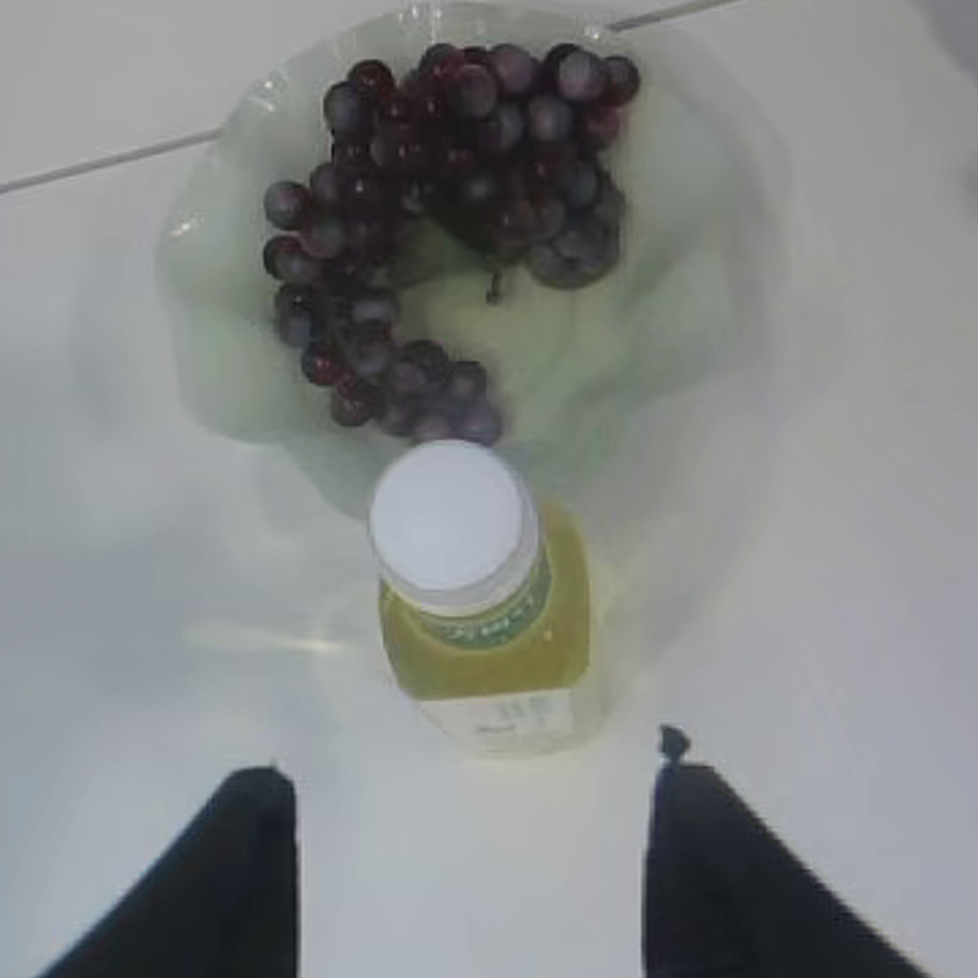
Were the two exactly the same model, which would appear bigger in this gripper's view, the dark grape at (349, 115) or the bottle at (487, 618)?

the bottle

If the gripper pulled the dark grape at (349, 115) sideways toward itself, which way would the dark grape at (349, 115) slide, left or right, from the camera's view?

right

